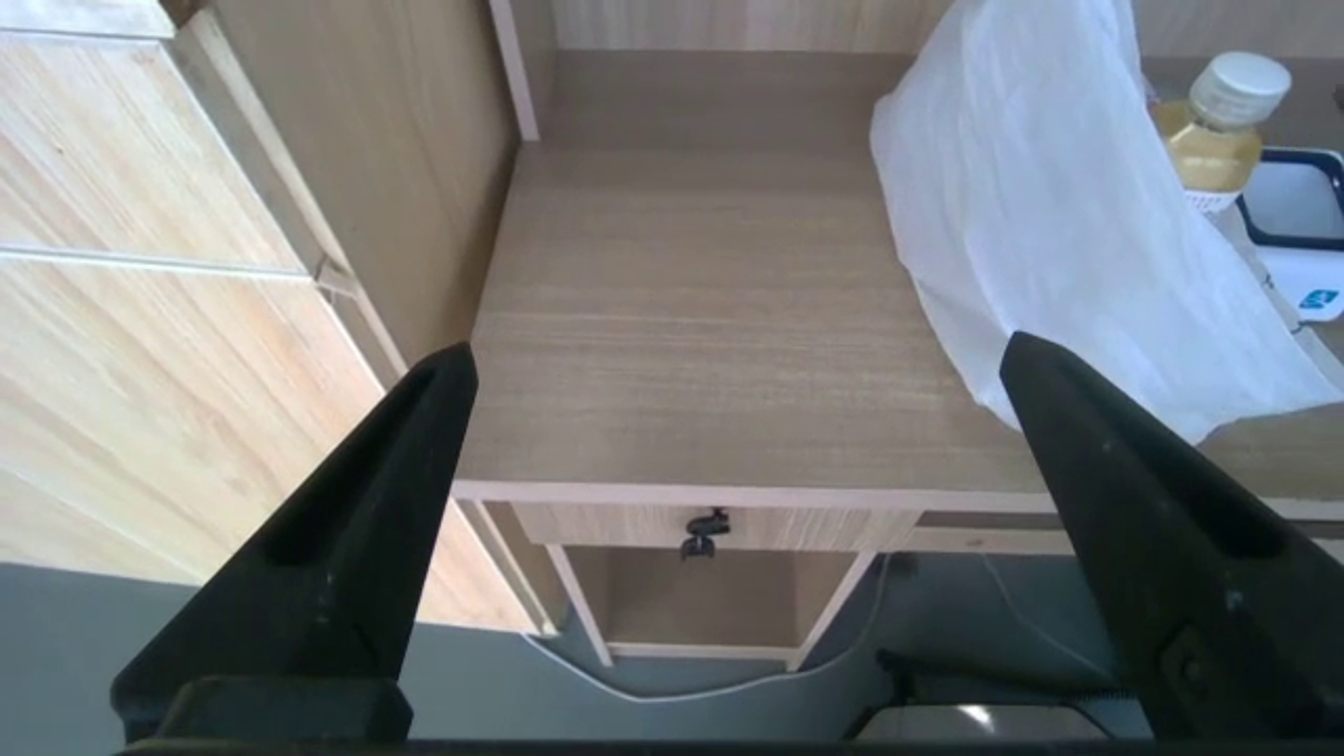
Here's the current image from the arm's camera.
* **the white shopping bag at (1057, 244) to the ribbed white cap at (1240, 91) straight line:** 11.1 centimetres.
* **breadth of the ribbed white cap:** 3.9 centimetres.
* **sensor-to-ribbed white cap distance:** 35.7 centimetres.
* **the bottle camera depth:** 37.5 centimetres.
